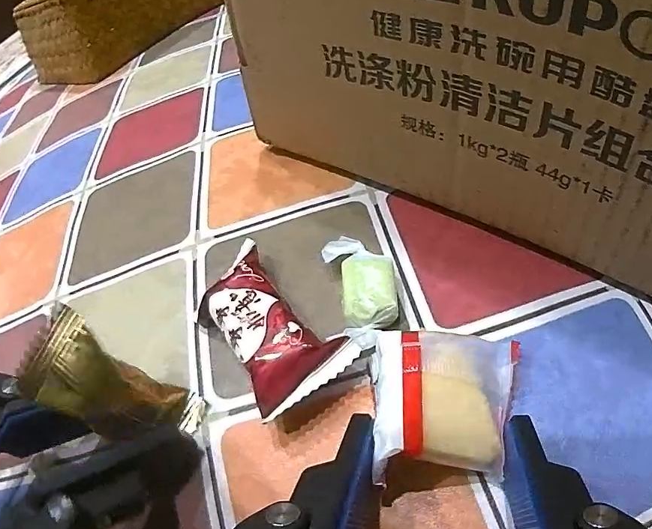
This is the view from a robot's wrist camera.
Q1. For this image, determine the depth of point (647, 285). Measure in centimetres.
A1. About 12.6 centimeters.

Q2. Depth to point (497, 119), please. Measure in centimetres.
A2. About 12.3 centimeters.

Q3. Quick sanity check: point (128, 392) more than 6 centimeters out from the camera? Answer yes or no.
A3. Yes.

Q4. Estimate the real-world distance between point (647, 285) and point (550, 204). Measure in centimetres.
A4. About 4.4 centimeters.

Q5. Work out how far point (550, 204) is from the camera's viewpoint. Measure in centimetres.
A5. About 13.1 centimeters.

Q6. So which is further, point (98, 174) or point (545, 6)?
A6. Point (98, 174).

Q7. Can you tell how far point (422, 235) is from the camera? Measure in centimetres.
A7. About 16.8 centimeters.

